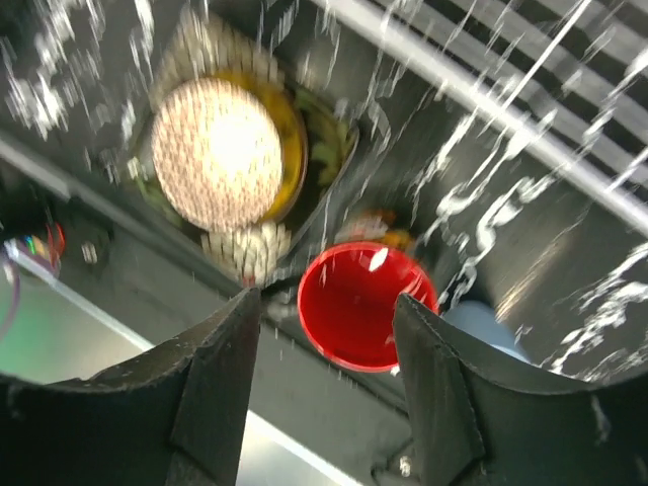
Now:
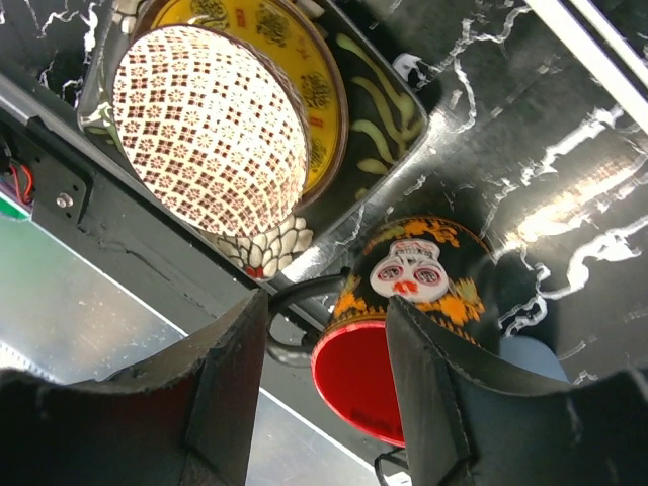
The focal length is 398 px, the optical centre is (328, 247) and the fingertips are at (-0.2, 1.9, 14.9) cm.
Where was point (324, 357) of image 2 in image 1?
[307, 296]
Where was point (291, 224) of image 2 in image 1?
[274, 233]
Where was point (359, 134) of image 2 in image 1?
[315, 161]
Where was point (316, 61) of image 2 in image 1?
[283, 113]
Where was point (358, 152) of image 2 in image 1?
[316, 172]
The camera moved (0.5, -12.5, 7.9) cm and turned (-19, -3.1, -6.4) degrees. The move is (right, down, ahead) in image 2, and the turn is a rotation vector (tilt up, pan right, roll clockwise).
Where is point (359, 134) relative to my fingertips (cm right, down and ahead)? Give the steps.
In image 1: (315, 161)
Lens distortion: small
With the camera's turn undone = (315, 161) rotated by (19, 3.1, 6.4) degrees = (356, 6)
Disparity in y = 6 - 134 = -128 px
Pixels from centre = 6 - 247 = -241 px
Depth = (focal length · move down - pixels from centre · move ahead) / disparity = (398 · (-12.5) - (-241) · 7.9) / (-128) = (-4975 - (-1903.9)) / (-128) = -3071.1 / (-128) = 24.0 cm
Right of the camera = (x - centre x) · depth / focal length = (359 - 328) · 24.0 / 398 = 1.9 cm
Down from the camera = (y - centre y) · depth / focal length = (134 - 247) · 24.0 / 398 = -6.8 cm
Offset = (right, down, depth) - fingertips = (1.9, -6.8, 24.0) - (-0.2, 1.9, 14.9) = (2.1, -8.7, 9.1) cm
If I closed now, would that point be between the fingertips? no
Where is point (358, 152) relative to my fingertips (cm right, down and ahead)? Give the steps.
In image 1: (316, 172)
Lens distortion: small
With the camera's turn undone = (316, 172) rotated by (19, 3.1, 6.4) degrees = (355, 21)
Disparity in y = 21 - 152 = -131 px
Pixels from centre = 21 - 247 = -226 px
Depth = (focal length · move down - pixels from centre · move ahead) / disparity = (398 · (-12.5) - (-226) · 7.9) / (-131) = (-4975 - (-1785.4)) / (-131) = -3189.6 / (-131) = 24.3 cm
Right of the camera = (x - centre x) · depth / focal length = (358 - 328) · 24.3 / 398 = 1.8 cm
Down from the camera = (y - centre y) · depth / focal length = (152 - 247) · 24.3 / 398 = -5.8 cm
Offset = (right, down, depth) - fingertips = (1.8, -5.8, 24.3) - (-0.2, 1.9, 14.9) = (2.0, -7.7, 9.4) cm
If I closed now, would that point be between the fingertips? no
